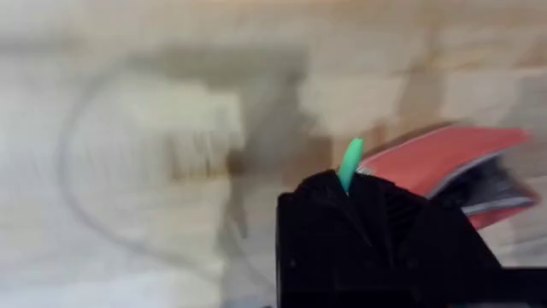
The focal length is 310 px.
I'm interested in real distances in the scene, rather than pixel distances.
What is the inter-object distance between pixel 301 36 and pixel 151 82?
15.3cm

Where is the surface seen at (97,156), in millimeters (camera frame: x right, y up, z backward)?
(-167, 0, -298)

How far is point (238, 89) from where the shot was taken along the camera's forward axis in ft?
1.024

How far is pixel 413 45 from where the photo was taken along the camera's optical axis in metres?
0.339

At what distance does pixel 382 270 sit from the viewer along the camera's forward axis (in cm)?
10.9

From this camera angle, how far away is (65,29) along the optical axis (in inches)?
10.71

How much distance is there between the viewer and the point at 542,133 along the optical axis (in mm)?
396

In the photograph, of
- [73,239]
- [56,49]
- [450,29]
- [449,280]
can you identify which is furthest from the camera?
[450,29]

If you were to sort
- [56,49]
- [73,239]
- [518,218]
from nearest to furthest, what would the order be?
[56,49]
[73,239]
[518,218]

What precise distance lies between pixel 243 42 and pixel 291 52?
0.049 meters

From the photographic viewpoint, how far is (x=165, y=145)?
308mm

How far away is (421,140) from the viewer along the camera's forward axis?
330 mm

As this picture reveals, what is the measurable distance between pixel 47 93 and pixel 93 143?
2.24 inches

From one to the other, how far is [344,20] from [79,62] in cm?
25.6

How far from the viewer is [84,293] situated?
1.046 ft

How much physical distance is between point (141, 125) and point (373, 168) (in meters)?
0.233

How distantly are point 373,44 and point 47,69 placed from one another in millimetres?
314

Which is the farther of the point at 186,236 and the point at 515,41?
the point at 515,41

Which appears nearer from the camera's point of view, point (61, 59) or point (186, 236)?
point (61, 59)

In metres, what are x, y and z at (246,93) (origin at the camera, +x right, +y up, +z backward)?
(-0.025, 0.064, -0.314)

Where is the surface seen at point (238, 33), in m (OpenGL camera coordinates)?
(-0.032, 0.119, -0.301)

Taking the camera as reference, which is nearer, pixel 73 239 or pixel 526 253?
pixel 73 239

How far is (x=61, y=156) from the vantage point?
0.292m
